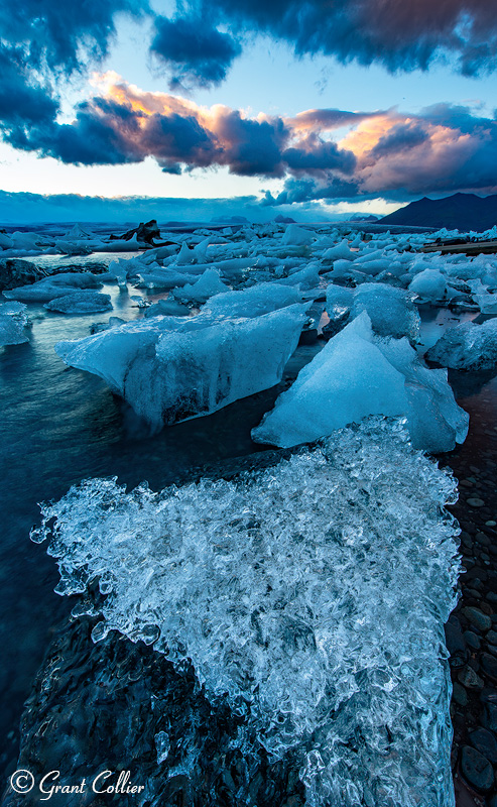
* **the spot at pixel (282, 615) or the white ice crust seen at (365, 392) nearer camera:** spot at pixel (282, 615)
* **nearer the camera, the spot at pixel (126, 649) or the large clear ice chunk seen at (191, 359):** spot at pixel (126, 649)
* **depth of the spot at pixel (104, 644) (mm):** 1005
